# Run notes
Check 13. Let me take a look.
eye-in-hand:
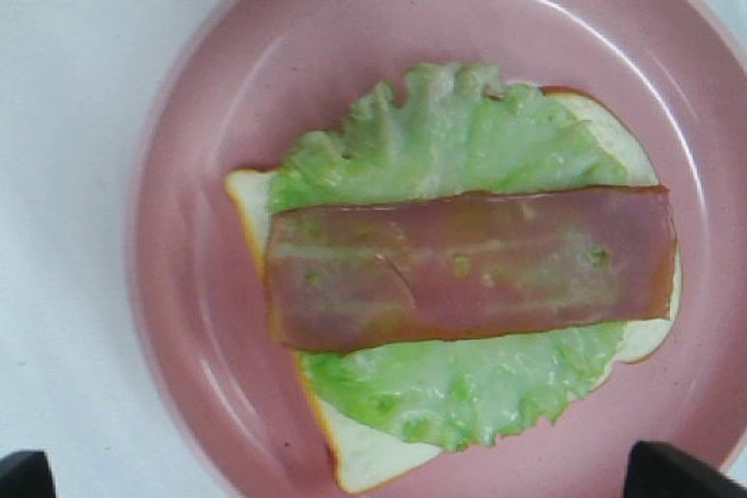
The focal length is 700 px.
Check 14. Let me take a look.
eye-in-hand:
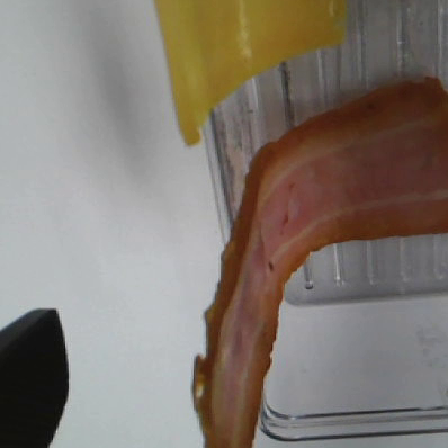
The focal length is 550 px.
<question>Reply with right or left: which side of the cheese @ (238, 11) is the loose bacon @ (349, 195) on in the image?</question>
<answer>right</answer>
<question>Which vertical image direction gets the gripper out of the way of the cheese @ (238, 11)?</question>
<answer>down</answer>
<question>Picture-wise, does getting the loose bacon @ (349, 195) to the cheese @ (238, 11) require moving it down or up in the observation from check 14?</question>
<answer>up</answer>
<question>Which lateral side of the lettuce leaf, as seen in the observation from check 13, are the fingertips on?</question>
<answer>left</answer>
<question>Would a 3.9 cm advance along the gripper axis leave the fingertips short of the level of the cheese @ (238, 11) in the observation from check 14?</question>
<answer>no</answer>
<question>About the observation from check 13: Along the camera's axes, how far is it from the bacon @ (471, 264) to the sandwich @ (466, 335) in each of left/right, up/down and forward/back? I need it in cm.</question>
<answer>left: 0.0 cm, down: 2.2 cm and forward: 0.5 cm</answer>
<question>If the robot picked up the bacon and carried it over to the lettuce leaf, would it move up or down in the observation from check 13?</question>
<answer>up</answer>
